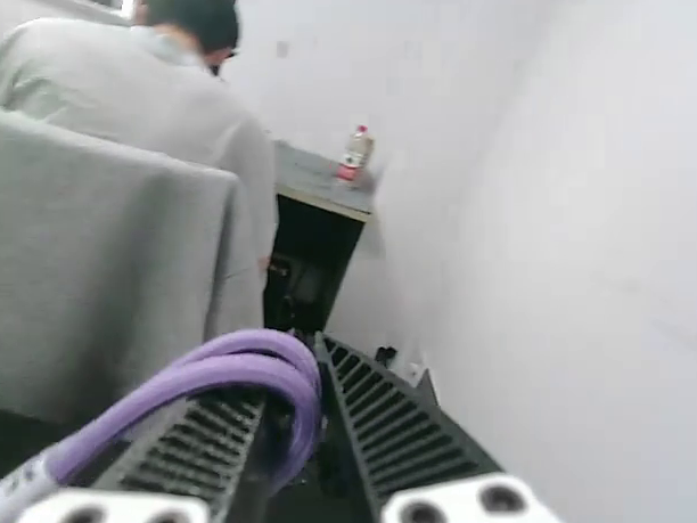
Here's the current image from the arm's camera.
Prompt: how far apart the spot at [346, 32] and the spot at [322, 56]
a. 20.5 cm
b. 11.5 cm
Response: b

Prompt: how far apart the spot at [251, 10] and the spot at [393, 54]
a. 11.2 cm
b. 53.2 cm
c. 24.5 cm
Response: b

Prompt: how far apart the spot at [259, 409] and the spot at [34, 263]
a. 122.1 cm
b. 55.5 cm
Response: b

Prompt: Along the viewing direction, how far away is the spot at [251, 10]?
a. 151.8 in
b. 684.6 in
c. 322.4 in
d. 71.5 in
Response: d

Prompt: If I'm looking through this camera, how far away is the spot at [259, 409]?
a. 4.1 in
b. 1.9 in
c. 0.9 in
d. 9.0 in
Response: a

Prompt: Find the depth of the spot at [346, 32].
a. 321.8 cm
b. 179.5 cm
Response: b

